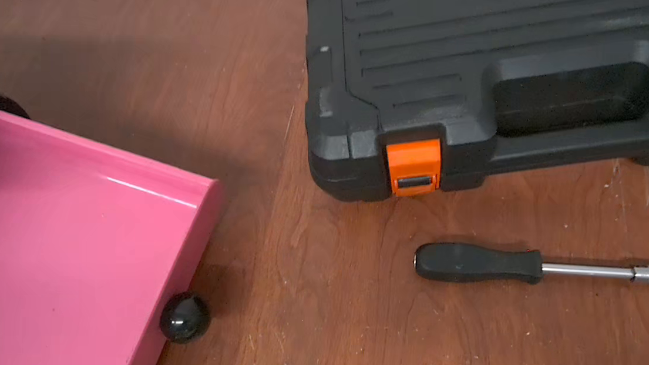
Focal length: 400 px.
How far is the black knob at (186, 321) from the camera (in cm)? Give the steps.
Physical span ≈ 2.9 cm
Edges: (172, 297), (196, 338)
Apparent span = √((196 − 172)² + (338 − 297)²) = 48 px
Depth = focal length × physical span ÷ apparent span = 400 × 2.9 ÷ 48 = 24.2 cm
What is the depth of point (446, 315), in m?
0.279
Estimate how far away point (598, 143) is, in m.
0.264
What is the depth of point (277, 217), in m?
0.327
